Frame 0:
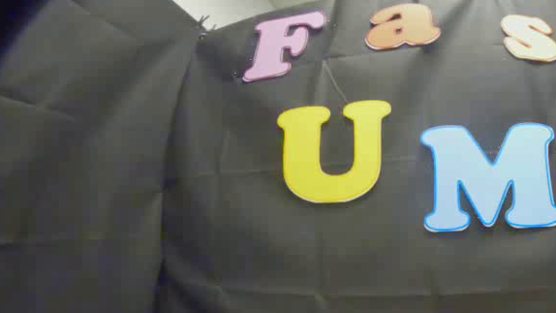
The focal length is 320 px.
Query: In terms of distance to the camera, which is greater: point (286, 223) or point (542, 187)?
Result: point (286, 223)
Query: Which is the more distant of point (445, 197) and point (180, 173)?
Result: point (180, 173)
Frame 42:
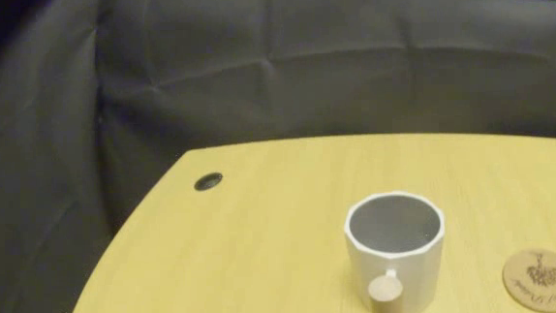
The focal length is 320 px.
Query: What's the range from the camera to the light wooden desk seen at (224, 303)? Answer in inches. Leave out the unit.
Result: 12.9
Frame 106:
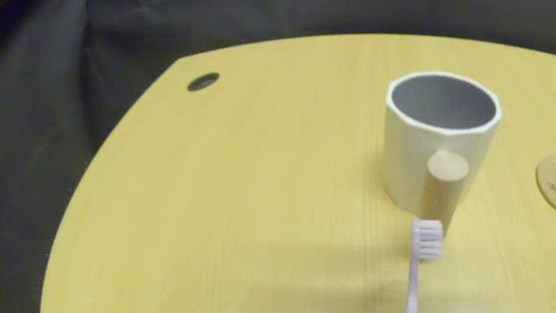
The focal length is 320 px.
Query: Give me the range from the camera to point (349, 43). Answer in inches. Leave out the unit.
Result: 21.1
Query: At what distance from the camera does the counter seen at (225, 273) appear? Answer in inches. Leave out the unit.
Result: 10.3
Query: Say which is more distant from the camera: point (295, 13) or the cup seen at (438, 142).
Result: point (295, 13)
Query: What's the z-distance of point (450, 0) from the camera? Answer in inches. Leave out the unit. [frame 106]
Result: 19.3
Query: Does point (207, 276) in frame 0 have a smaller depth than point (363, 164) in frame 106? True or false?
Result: false
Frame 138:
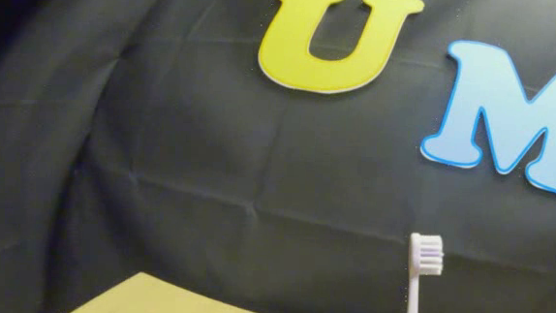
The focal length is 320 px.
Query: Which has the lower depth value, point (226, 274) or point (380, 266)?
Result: point (380, 266)
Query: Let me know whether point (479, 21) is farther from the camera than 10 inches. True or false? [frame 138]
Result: true
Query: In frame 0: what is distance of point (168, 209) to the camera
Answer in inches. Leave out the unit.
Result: 41.1
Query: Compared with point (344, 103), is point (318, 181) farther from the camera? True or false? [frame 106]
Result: false
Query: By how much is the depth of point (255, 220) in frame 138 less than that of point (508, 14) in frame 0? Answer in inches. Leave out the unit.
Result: 5.6
